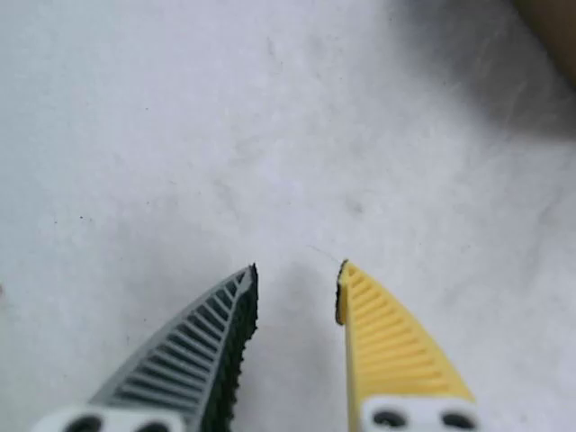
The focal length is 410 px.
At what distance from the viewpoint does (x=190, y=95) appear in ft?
0.765

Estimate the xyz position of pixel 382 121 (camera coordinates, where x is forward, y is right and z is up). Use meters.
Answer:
(0.187, 0.043, 0.044)

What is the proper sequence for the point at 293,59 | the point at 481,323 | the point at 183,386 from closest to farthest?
the point at 183,386
the point at 481,323
the point at 293,59

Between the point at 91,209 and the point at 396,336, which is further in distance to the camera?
the point at 91,209

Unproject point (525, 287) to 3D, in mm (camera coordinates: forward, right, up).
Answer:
(154, 89, -27)

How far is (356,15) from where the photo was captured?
20.4 cm

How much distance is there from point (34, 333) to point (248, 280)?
0.602 feet

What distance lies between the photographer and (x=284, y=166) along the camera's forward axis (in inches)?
7.97

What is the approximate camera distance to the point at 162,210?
228mm

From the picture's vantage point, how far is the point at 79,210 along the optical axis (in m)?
0.246

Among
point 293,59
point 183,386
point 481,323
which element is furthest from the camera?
point 293,59

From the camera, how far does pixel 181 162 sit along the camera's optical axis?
8.98 inches

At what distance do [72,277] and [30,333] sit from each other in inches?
1.71

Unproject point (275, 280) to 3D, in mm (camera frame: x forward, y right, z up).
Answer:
(193, -6, -30)

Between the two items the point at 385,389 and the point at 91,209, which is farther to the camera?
the point at 91,209

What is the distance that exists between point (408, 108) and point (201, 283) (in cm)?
13.1

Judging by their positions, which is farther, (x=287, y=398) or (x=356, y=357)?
(x=287, y=398)

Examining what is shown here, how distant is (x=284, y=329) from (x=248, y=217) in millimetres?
58

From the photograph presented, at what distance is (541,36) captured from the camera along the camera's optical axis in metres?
0.167

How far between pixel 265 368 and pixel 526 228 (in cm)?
12.4

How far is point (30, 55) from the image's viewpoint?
0.301 metres

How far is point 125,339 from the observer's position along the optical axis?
216 millimetres
